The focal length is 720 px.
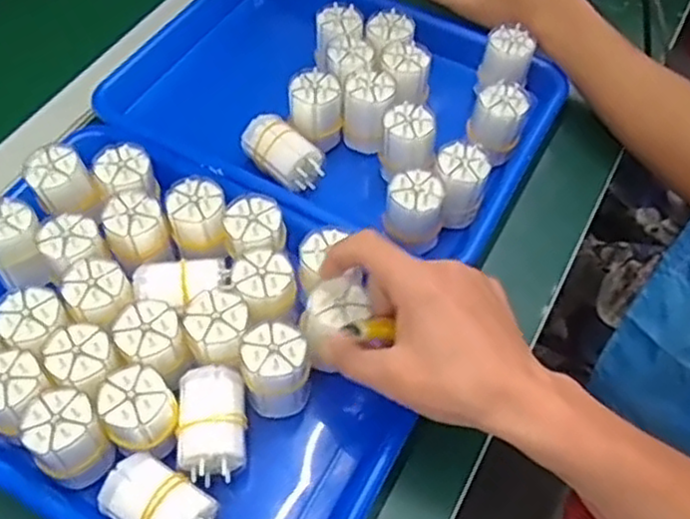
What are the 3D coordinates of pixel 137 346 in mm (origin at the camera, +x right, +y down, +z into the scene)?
(-121, 51, 418)

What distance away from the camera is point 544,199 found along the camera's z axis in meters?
0.613

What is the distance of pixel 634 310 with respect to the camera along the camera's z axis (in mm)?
740

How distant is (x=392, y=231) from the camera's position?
1.672 feet

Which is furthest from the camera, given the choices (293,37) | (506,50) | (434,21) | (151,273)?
(293,37)

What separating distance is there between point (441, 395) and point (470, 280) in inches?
2.79

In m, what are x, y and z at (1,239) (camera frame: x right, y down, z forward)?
(-0.218, -0.013, 0.456)

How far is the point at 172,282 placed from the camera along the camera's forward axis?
46.7 centimetres

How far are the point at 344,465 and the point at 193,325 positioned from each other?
0.125m

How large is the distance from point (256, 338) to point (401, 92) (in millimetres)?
241

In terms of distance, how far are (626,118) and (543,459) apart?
1.019 ft

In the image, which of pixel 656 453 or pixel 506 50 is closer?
pixel 656 453

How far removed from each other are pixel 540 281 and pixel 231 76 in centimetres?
38.0

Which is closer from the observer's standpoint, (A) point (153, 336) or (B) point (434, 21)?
(A) point (153, 336)

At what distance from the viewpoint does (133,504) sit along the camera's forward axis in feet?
1.287

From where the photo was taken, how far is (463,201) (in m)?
0.514

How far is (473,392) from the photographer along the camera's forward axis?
14.54 inches

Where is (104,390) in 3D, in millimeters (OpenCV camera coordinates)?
(-134, 73, 401)

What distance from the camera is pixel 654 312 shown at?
2.376ft

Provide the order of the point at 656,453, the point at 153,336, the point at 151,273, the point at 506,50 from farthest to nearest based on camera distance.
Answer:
the point at 506,50 → the point at 151,273 → the point at 153,336 → the point at 656,453

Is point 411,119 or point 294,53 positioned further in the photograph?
point 294,53

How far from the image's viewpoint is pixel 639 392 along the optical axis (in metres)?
0.776

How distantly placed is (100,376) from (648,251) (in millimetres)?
628
